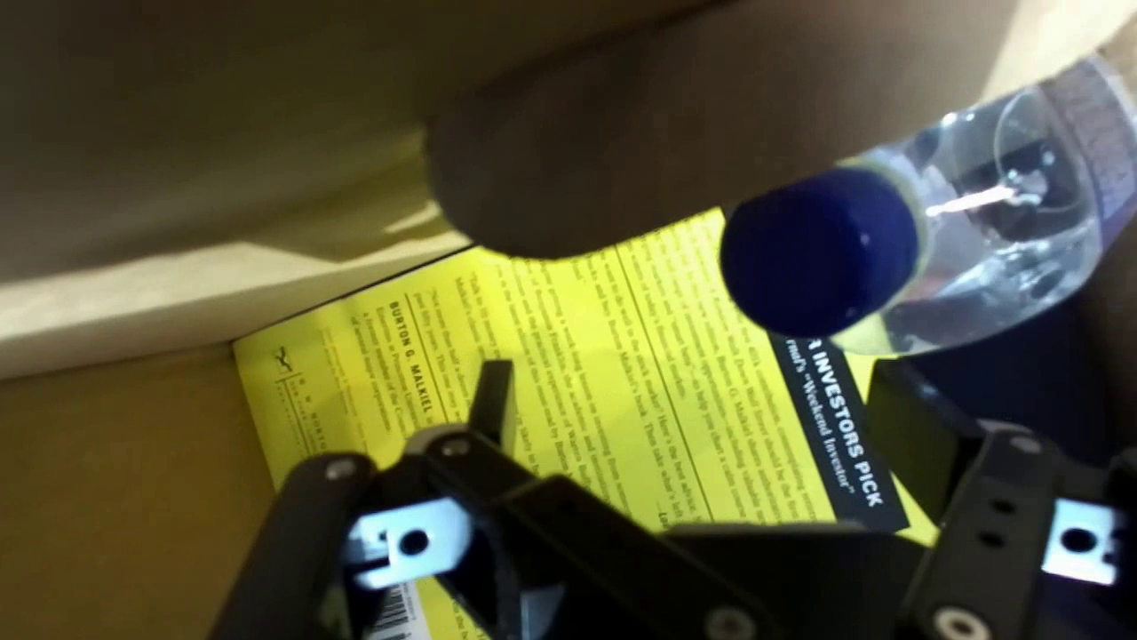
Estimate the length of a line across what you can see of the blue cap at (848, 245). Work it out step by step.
Actual span ≈ 3.2 cm
Endpoints: (727, 290), (914, 221)
Span in the image = √((914 - 727)² + (290 - 221)²) = 199 px
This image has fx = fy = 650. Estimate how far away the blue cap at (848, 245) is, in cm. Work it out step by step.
Distance from the camera = focal length · actual span / span in the image = 650 · 3.2 / 199 = 10.5 cm
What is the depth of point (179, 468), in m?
0.179
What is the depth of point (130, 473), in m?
0.160
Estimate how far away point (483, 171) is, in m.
0.076
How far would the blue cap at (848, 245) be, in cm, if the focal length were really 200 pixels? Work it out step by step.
Distance from the camera = focal length · actual span / span in the image = 200 · 3.2 / 199 = 3.2 cm
